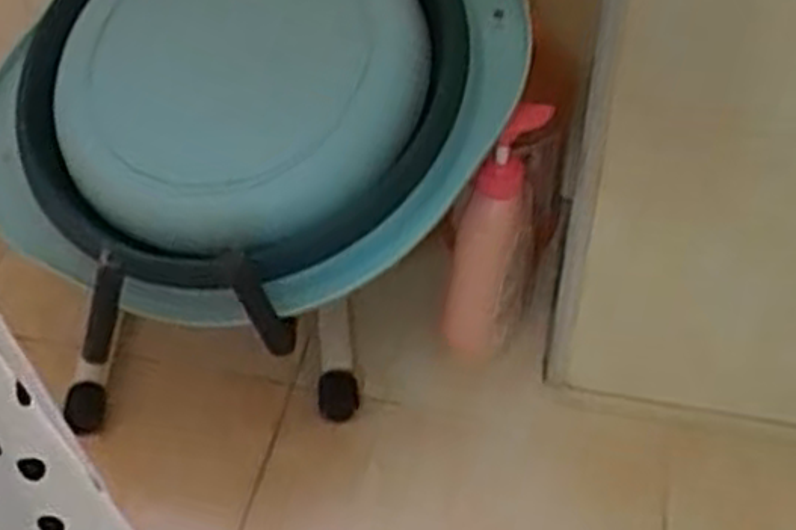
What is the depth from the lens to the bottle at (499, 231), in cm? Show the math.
Edge pixels: (517, 107), (491, 356)
Real span across the line of sight ≈ 19.6 cm
Span in pixels = √((517 − 491)² + (356 − 107)²) = 250 px
Focal length ≈ 1080 px
Distance from the camera = focal length × real span / span in pixels = 1080 × 19.6 / 250 = 84.7 cm
